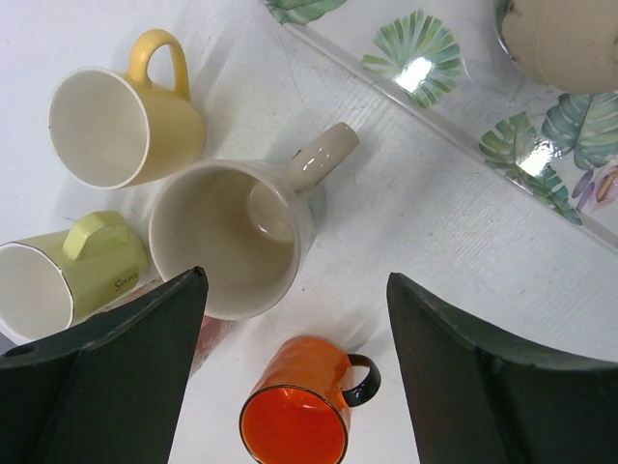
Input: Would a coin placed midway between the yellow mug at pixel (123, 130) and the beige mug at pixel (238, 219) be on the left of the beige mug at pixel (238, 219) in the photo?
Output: Yes
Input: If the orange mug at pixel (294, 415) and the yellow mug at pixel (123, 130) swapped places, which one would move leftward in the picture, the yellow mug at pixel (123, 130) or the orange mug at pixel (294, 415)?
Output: The orange mug
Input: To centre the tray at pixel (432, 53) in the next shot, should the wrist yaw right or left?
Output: Right
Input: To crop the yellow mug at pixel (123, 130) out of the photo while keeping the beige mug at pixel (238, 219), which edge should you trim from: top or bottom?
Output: Top
